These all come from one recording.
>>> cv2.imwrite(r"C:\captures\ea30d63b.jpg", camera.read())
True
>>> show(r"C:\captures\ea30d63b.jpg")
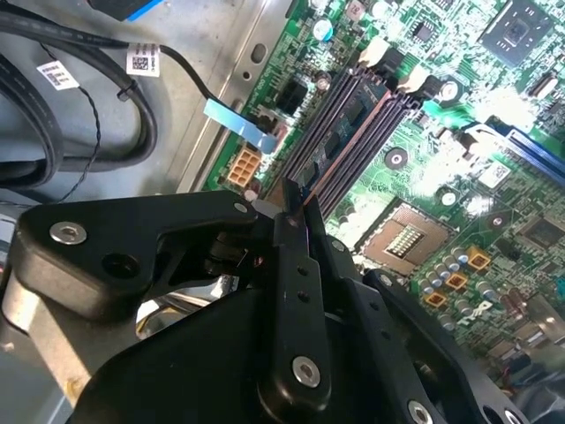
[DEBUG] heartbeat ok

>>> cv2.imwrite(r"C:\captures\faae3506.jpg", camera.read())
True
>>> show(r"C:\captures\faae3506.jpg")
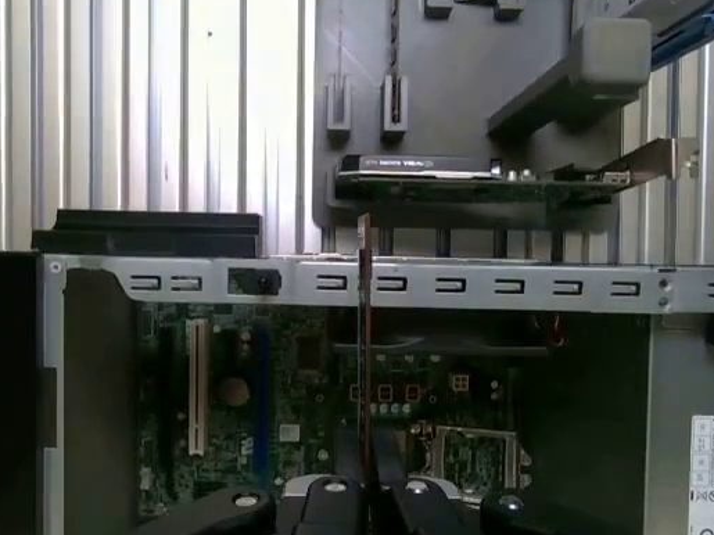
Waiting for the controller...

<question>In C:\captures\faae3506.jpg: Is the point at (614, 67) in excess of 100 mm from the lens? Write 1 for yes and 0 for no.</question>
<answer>1</answer>
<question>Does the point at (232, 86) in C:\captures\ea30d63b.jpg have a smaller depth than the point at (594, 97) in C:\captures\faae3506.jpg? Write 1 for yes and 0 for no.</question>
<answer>1</answer>
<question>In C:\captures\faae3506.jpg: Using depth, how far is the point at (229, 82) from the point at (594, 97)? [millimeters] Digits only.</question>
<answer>228</answer>
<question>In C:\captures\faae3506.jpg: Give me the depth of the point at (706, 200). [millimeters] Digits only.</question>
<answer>392</answer>
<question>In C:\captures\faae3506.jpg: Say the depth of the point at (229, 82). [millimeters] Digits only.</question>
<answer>367</answer>
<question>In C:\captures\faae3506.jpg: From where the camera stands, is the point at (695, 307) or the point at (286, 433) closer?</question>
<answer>point at (695, 307)</answer>
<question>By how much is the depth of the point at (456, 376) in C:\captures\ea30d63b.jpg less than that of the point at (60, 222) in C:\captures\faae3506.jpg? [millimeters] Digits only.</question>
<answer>145</answer>
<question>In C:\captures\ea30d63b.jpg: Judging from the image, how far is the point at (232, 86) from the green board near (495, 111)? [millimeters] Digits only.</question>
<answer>128</answer>
